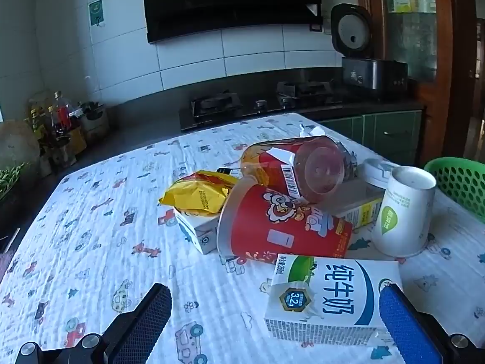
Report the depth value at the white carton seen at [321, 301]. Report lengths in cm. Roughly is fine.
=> 18 centimeters
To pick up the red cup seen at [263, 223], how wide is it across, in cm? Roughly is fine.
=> 6 centimeters
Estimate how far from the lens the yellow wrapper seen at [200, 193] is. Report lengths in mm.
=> 271 millimeters
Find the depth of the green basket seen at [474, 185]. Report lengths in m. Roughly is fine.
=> 0.50 meters
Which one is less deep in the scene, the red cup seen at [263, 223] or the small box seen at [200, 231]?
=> the red cup
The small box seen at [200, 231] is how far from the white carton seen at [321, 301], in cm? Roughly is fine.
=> 16 centimeters
